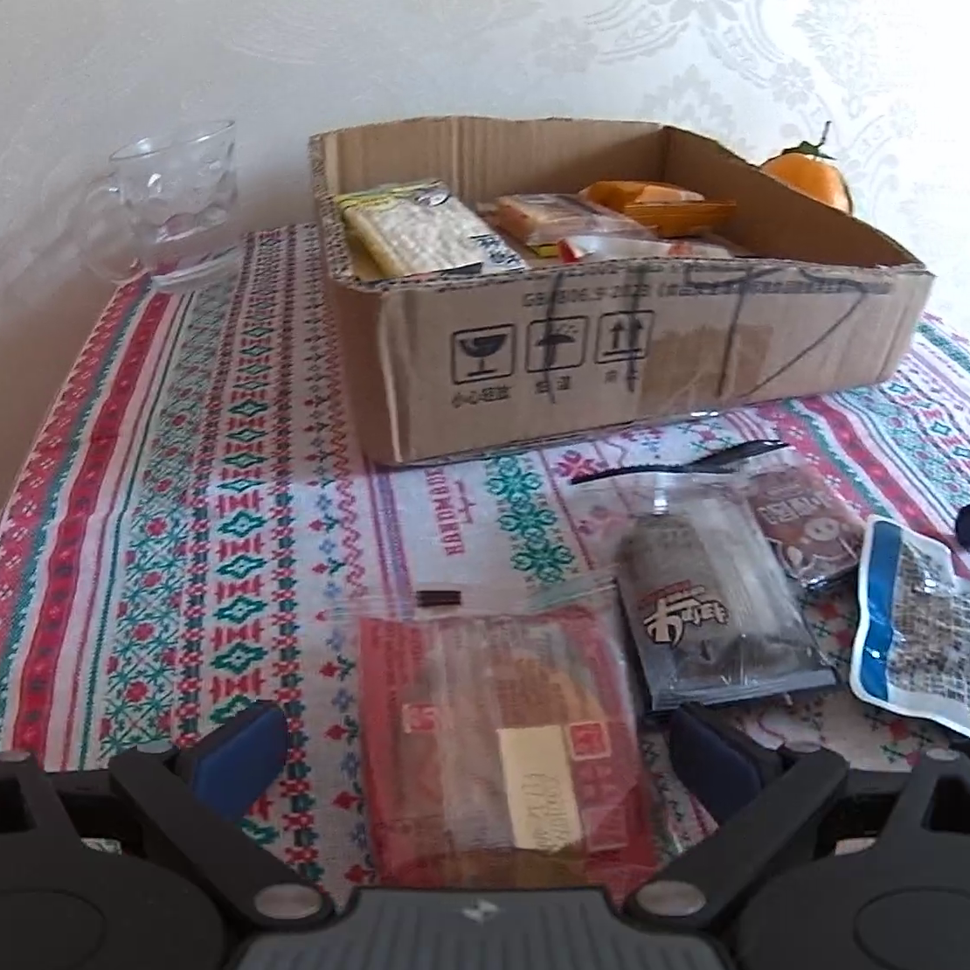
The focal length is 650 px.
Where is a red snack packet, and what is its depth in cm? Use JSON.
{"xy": [498, 735], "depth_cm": 13.3}
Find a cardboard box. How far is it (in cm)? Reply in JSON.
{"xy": [450, 364], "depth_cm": 19.3}
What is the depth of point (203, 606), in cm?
18.6
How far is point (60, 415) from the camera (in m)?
0.258
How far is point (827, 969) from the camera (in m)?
0.044
